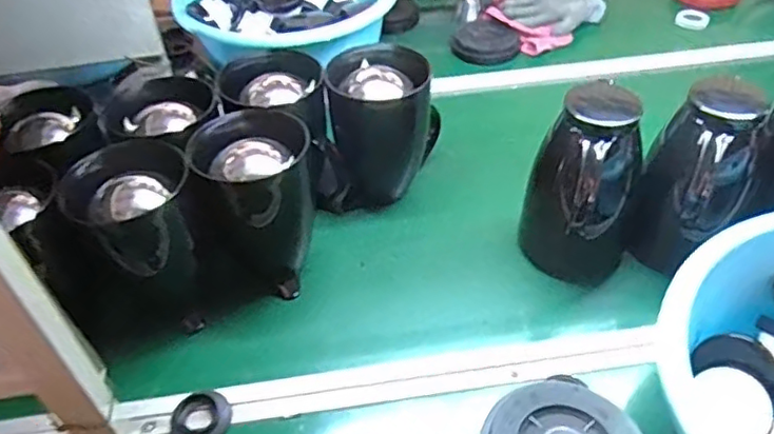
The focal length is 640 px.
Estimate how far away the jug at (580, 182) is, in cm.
69.9
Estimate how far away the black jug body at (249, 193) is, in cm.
71.6
